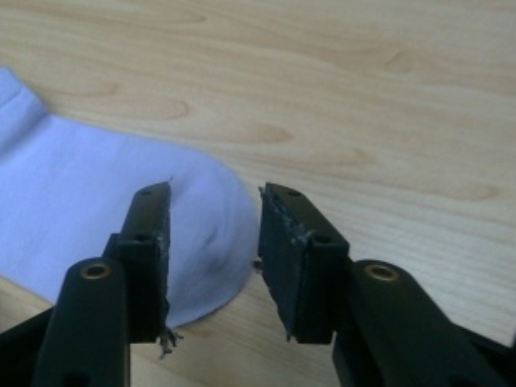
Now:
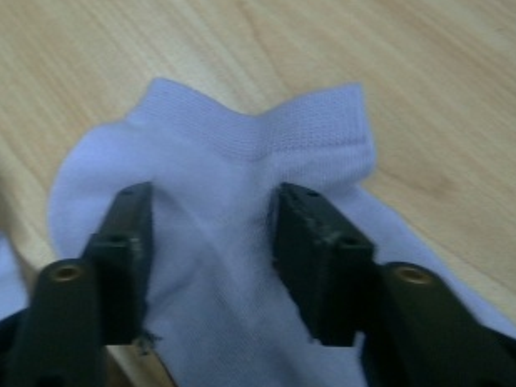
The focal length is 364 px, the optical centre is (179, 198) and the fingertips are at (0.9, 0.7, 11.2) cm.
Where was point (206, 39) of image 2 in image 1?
out of view
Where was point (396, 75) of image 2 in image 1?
[80, 45]
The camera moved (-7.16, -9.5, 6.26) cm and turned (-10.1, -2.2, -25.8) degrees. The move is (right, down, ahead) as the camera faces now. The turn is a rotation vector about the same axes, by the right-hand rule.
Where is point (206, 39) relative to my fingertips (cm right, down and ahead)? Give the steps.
In image 1: out of view, so can't triangulate
Depth by eye: about 13.2 cm
Right of the camera = (x - centre x) * depth / focal length = (206 - 179) * 13.2 / 364 = 1.0 cm
Down from the camera = (y - centre y) * depth / focal length = (39 - 198) * 13.2 / 364 = -5.8 cm
Offset = (right, down, depth) - fingertips = (1.0, -5.8, 13.2) - (0.9, 0.7, 11.2) = (0.1, -6.5, 2.0) cm
Would the fingertips close on that exact spot? no
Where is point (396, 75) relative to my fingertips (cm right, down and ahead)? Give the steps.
In image 1: (80, 45)
Lens distortion: small
Corrected for the turn = (80, 45) rotated by (10.1, 2.2, 25.8) degrees = (184, -63)
Disparity in x = 184 - 396 = -212 px
Pixels from centre = 184 - 179 = 5 px
Depth = (focal length * move right - pixels from centre * move ahead) / disparity = (364 * (-7.16) - 5 * 6.26) / (-212) = (-2606.24 - 31.3) / (-212) = -2637.54 / (-212) = 12.4 cm
Right of the camera = (x - centre x) * depth / focal length = (396 - 179) * 12.4 / 364 = 7.4 cm
Down from the camera = (y - centre y) * depth / focal length = (75 - 198) * 12.4 / 364 = -4.2 cm
Offset = (right, down, depth) - fingertips = (7.4, -4.2, 12.4) - (0.9, 0.7, 11.2) = (6.5, -4.9, 1.2) cm
Would the fingertips close on that exact spot? no
